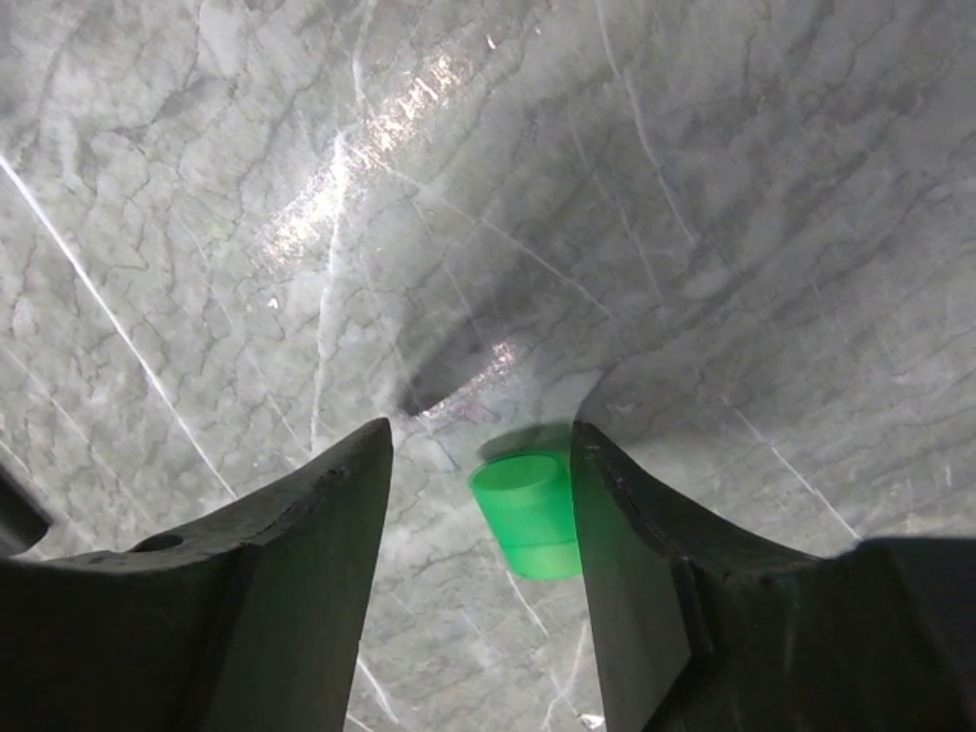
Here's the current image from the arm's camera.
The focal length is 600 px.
How far apart sideways are the gripper tips and the green cap, and in what direction? Tell me briefly. Roughly 1.1 centimetres right for the green cap.
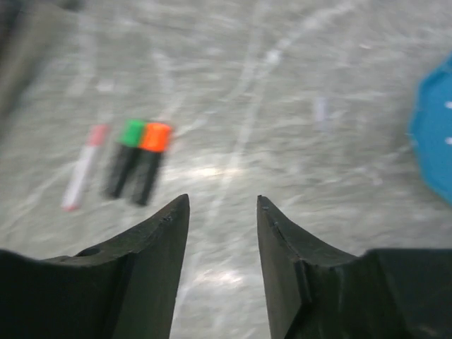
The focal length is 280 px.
How far apart sideways are the gripper tips and the green cap near 132,132, and in what direction? Tell me briefly. Roughly 12.1 centimetres left for the green cap near 132,132.
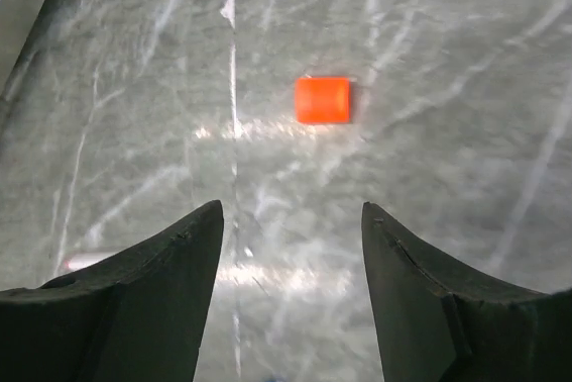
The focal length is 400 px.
How far apart sideways are the gripper tips and the orange cap, and in what direction? Tell me briefly. Roughly 1.5 centimetres right for the orange cap.
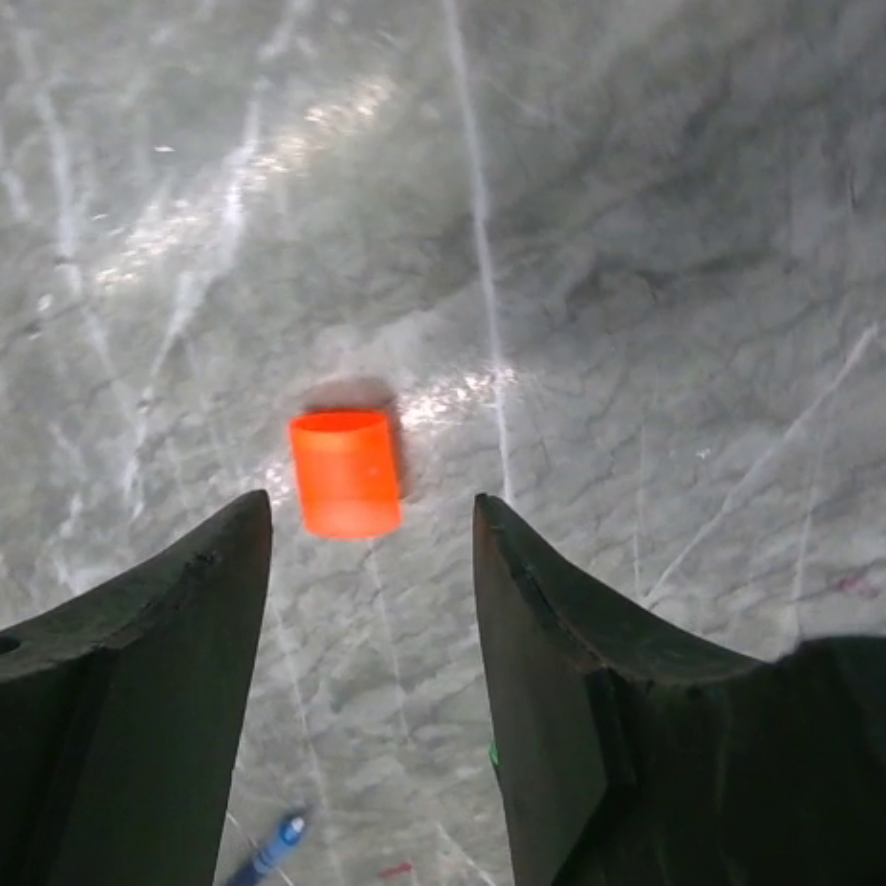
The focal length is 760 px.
How far apart sideways are the gripper tips and the orange cap, and in what direction? Tell me briefly. Roughly 0.9 centimetres left for the orange cap.
